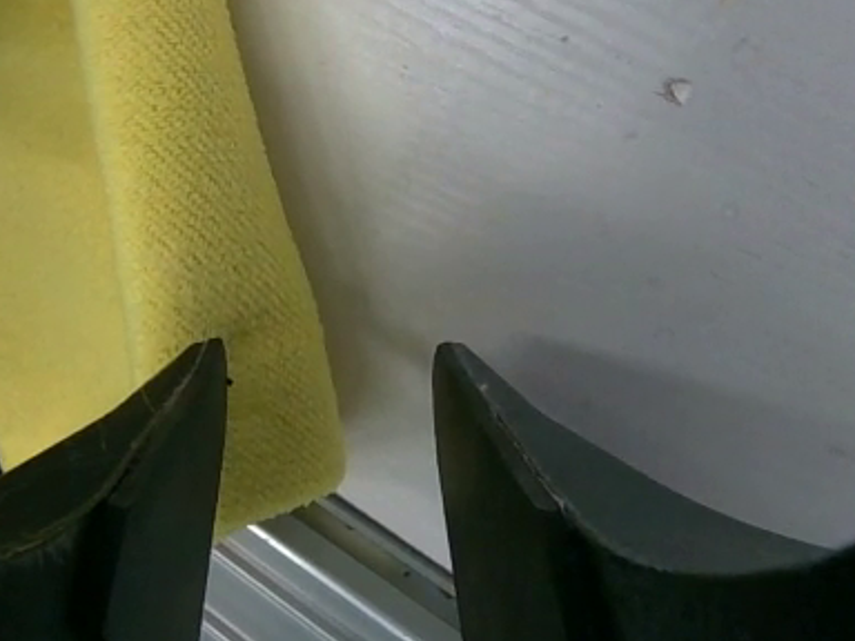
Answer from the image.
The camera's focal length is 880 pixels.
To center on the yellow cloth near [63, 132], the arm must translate left.
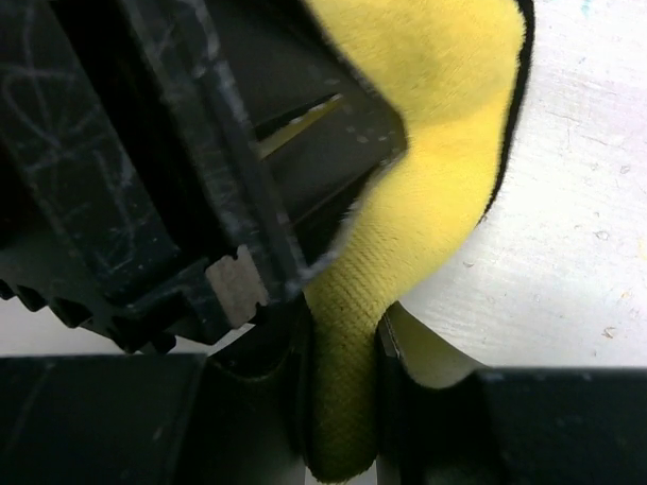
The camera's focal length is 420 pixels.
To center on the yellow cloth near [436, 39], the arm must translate right.
